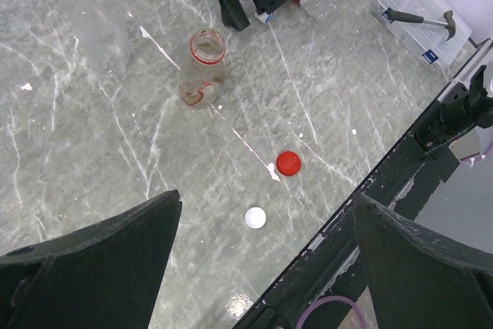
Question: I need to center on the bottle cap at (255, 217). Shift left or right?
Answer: left

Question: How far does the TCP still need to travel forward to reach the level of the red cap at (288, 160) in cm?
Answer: 23.3

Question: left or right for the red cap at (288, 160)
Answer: right

